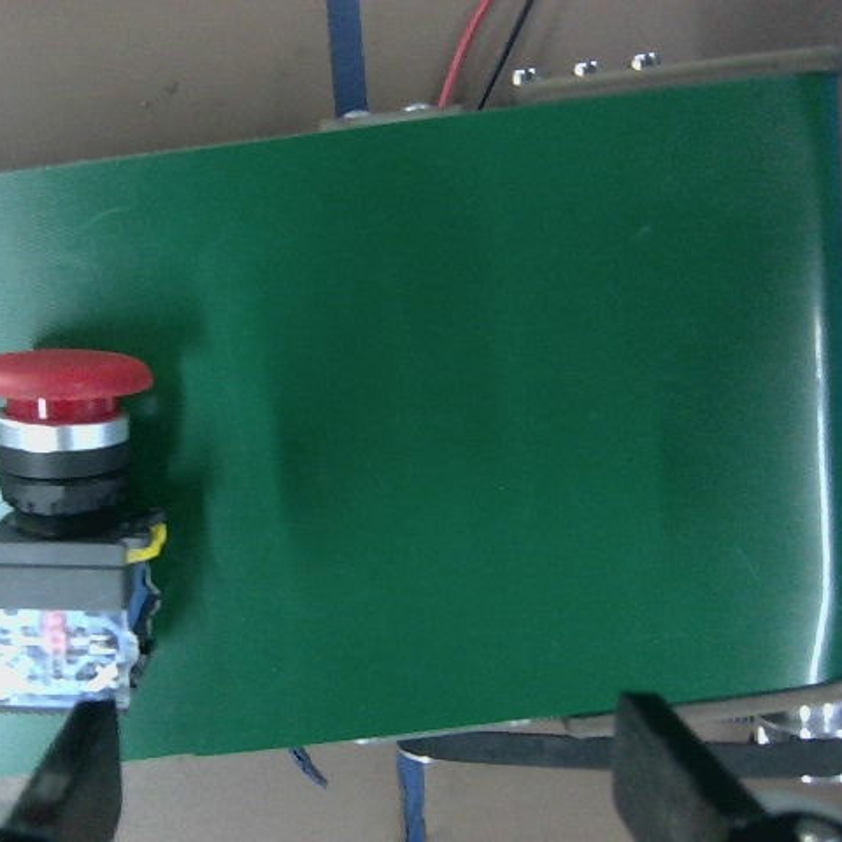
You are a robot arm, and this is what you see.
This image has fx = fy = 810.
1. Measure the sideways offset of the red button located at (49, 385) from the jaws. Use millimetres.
65 mm left
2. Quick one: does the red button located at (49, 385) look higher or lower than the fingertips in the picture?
Higher
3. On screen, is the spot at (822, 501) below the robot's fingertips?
No
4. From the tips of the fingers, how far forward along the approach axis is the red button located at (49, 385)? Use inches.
About 0.6 in
